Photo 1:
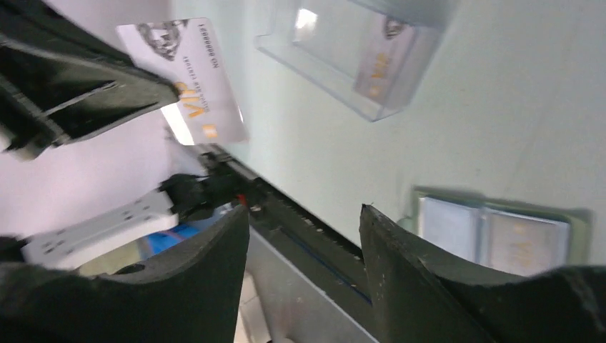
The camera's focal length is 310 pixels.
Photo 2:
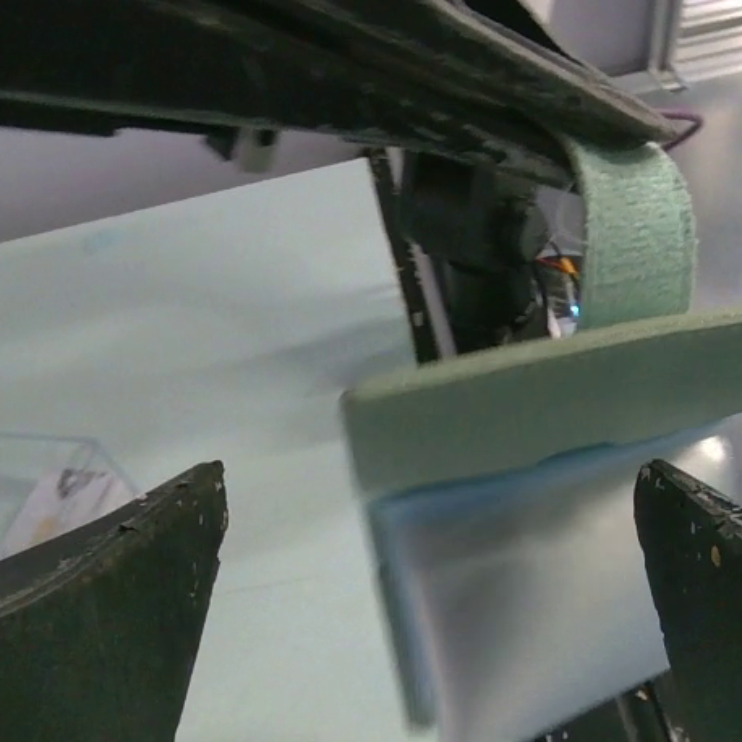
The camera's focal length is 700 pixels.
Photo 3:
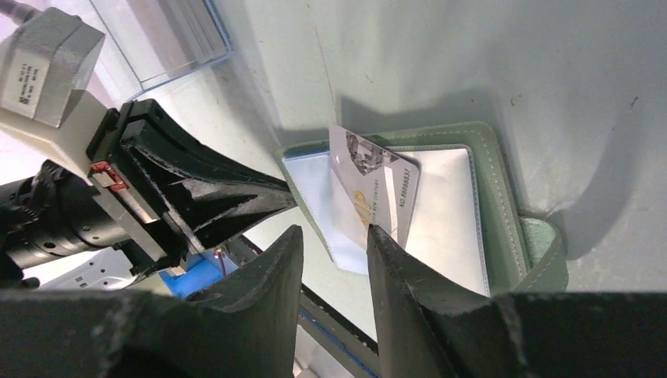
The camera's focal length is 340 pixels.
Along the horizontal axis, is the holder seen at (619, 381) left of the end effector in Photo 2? No.
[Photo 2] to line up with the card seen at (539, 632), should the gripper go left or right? right
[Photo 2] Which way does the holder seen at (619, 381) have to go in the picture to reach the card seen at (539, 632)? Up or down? down
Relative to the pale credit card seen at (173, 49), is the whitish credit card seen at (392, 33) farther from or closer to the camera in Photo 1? farther
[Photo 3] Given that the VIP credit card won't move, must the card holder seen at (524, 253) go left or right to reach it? left
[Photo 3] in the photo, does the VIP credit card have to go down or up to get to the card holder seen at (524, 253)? down
